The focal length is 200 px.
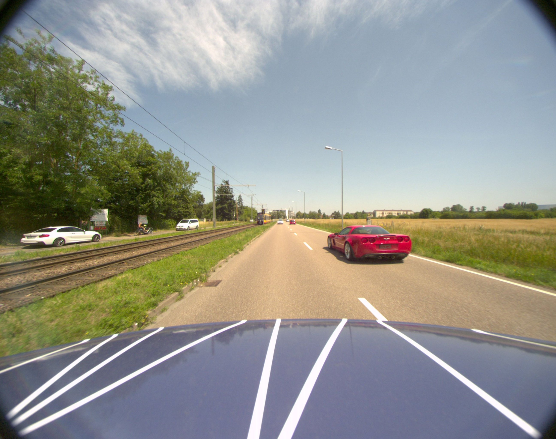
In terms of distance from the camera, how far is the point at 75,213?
17.1 meters

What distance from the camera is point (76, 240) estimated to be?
1477 cm

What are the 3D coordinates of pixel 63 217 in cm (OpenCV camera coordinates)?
(-1975, -43, 1790)

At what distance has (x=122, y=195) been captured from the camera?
22.4 m

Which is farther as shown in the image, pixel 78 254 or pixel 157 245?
pixel 157 245

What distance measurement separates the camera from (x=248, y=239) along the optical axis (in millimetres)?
13924

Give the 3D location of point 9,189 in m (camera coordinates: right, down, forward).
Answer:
(-19.11, -2.26, 13.84)

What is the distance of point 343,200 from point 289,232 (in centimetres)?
723

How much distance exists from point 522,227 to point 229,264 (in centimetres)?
2717

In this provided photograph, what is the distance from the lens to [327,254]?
8.62m

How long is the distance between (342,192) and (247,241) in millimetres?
11529

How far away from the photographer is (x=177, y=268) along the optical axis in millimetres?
6054

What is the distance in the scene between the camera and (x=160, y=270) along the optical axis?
567 centimetres

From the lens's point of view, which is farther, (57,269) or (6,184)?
(6,184)

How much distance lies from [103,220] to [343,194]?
26.1 meters

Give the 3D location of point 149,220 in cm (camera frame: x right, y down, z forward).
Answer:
(-1901, -24, 2855)

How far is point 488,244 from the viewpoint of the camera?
750cm

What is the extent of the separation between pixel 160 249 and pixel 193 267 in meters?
7.39

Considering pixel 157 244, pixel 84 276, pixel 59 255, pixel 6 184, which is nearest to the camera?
pixel 84 276

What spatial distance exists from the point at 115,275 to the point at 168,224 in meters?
28.7

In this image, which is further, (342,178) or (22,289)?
(342,178)

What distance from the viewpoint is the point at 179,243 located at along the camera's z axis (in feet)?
48.2

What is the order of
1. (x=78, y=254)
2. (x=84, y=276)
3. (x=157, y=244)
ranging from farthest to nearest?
(x=157, y=244) → (x=78, y=254) → (x=84, y=276)
